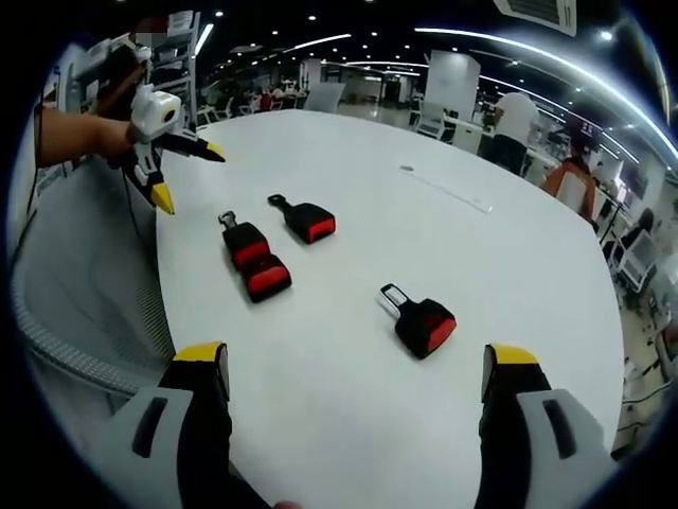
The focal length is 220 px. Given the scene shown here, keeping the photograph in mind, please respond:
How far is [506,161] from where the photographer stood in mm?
1762

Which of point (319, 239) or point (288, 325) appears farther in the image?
point (319, 239)

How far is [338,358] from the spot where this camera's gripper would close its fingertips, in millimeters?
81

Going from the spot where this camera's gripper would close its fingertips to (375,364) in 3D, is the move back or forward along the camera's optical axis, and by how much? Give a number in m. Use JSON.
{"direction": "forward", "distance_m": 0.069}

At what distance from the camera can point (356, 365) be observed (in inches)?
7.60

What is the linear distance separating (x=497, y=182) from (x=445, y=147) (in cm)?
44.1

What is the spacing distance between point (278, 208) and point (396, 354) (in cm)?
31.4

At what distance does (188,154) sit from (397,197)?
1.384 feet

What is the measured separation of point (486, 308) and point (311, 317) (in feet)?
0.73

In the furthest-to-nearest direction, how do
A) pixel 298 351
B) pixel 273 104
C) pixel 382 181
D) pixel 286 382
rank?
pixel 273 104, pixel 382 181, pixel 298 351, pixel 286 382

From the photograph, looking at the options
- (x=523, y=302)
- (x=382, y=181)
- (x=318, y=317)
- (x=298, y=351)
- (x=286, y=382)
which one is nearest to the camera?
(x=286, y=382)

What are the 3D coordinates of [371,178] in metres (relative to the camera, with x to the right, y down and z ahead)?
(0.064, -0.189, 0.537)

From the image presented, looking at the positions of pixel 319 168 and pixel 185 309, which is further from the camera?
pixel 319 168

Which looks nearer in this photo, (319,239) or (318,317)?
(318,317)

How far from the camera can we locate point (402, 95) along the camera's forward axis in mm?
5529

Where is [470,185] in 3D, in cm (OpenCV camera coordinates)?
(40.1, -22.3, 61.8)

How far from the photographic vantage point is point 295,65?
4.45 meters

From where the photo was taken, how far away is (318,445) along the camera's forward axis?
5.17 inches

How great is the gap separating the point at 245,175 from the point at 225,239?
31.4cm

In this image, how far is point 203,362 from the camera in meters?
0.07

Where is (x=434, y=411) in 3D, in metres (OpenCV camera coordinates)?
(0.081, 0.142, 0.156)

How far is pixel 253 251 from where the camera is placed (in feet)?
0.84

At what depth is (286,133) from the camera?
0.91 metres

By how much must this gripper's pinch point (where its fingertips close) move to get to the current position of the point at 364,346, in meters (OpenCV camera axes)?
(0.015, 0.028, 0.083)

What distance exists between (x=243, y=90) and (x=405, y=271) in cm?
620.3

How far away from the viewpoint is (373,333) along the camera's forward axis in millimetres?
220

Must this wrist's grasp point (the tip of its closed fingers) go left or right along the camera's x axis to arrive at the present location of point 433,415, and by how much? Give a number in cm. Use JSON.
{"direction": "right", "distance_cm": 7.5}
